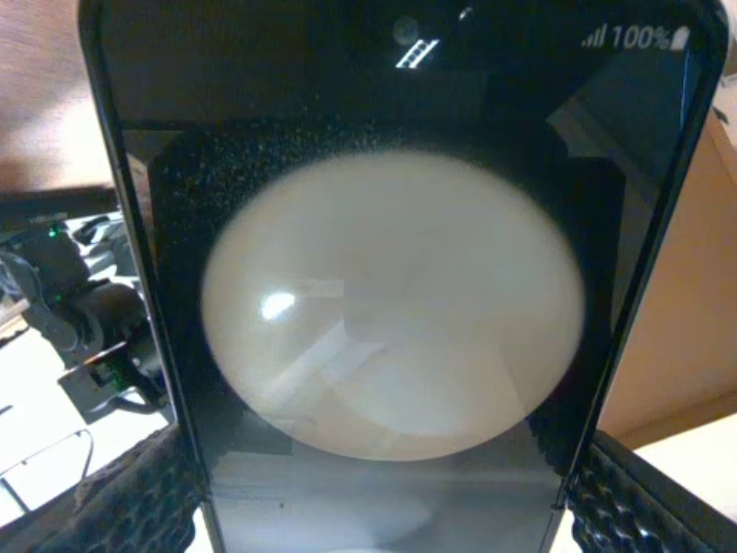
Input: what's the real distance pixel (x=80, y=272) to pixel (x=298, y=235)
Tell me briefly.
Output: Straight line: 524 mm.
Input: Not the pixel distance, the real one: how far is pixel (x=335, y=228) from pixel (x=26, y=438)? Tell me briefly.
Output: My estimate is 624 mm.
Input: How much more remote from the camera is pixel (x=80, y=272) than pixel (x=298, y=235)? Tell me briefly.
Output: Around 444 mm deeper.
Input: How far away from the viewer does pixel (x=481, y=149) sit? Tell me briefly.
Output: 61 mm.
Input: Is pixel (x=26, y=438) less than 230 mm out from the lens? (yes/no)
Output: No
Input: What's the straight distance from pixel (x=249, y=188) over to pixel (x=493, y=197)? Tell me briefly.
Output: roughly 32 mm
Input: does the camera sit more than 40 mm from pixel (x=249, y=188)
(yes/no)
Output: Yes
